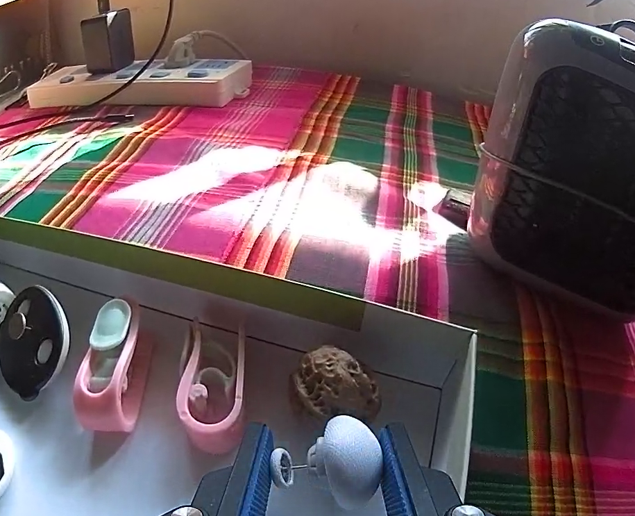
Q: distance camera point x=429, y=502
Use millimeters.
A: Its depth is about 77 mm.
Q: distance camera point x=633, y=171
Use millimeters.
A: Its depth is about 140 mm.
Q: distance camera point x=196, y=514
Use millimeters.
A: Its depth is about 73 mm.
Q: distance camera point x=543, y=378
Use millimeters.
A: Its depth is about 162 mm.
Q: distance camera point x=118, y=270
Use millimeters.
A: Its depth is about 165 mm.
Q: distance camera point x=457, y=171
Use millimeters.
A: Its depth is about 296 mm.
